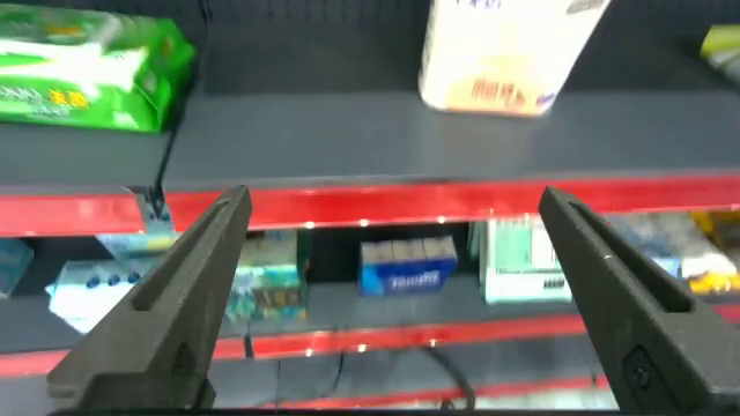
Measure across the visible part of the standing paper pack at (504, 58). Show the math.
Real size ~ 15.2 cm
Edge pixels: (422, 58), (577, 58)
Apparent size = 577 - 422 = 155 px
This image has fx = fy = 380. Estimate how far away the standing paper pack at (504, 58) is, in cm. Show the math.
Depth = focal length * real size / apparent size = 380 * 15.2 / 155 = 37.3 cm
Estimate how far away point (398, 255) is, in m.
0.619
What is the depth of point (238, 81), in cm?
43.7
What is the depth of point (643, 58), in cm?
51.3
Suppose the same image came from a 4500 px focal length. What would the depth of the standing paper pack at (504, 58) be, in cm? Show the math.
Depth = focal length * real size / apparent size = 4500 * 15.2 / 155 = 441.3 cm
